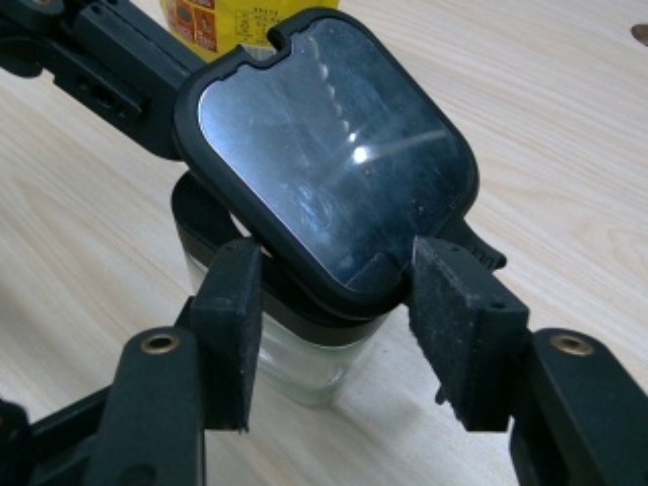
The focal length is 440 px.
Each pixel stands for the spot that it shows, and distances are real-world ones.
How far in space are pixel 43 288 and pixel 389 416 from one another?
0.162 m

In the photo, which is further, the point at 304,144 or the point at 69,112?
the point at 69,112

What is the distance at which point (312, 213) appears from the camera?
108mm

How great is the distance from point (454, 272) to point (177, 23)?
286 mm

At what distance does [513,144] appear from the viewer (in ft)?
0.954

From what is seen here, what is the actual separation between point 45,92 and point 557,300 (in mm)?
318

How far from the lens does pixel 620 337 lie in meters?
0.217

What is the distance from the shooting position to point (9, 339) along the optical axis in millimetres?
177

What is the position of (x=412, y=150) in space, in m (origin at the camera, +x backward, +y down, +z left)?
(-0.124, -0.026, -0.024)

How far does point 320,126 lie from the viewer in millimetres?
115

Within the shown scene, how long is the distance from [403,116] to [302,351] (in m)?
0.075

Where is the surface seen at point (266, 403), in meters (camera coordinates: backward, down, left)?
(-0.177, 0.065, 0.024)

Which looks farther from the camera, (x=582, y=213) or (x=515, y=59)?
(x=515, y=59)

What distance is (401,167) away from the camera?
0.122 m

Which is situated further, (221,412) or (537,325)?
(537,325)

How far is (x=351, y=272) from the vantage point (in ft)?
0.354

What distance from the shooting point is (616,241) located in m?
0.252

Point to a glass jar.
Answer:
(316, 355)
